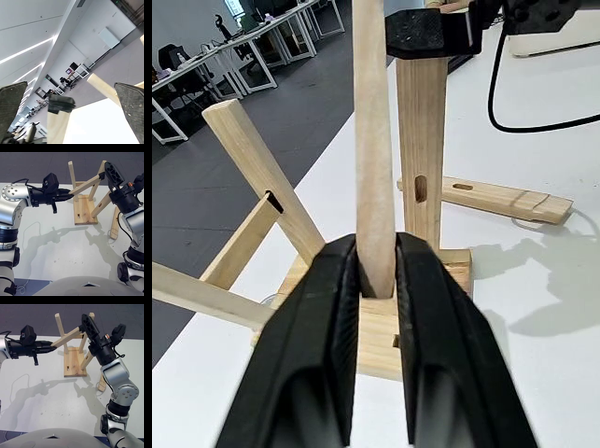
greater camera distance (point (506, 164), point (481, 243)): point (506, 164)
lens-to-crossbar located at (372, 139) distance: 10.2cm
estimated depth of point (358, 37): 11.5cm
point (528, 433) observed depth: 4.4cm
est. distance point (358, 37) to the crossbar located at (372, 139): 4.5cm
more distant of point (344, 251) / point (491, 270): point (491, 270)
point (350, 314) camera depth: 7.3cm
